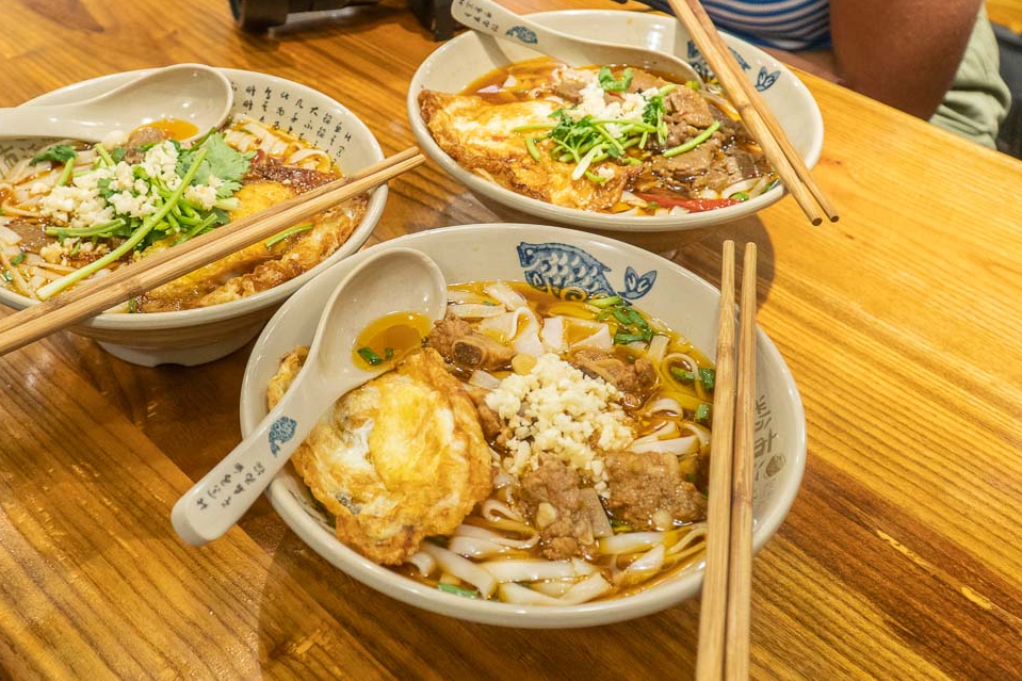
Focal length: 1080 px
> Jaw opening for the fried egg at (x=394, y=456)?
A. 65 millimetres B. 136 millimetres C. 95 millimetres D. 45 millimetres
A.
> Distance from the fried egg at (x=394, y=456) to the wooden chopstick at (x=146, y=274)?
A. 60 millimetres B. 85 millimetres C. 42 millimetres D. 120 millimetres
D.
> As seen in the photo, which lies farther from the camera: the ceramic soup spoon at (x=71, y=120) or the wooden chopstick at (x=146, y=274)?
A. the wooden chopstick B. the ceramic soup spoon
B.
